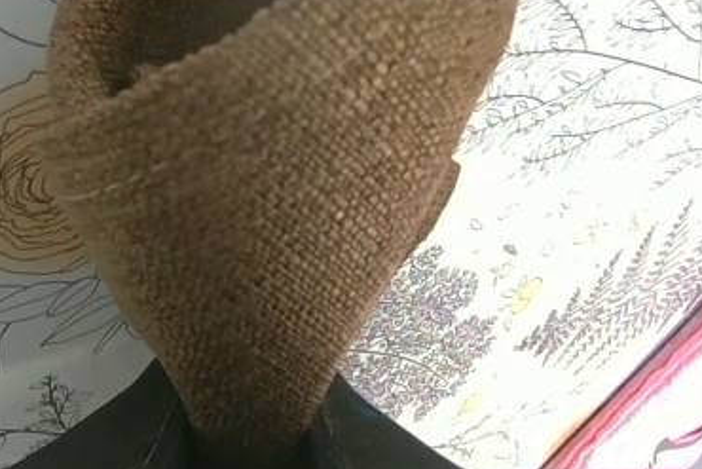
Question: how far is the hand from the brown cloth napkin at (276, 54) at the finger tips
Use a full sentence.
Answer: From the fingertips, the distance to the brown cloth napkin at (276, 54) comes to 0.086 m.

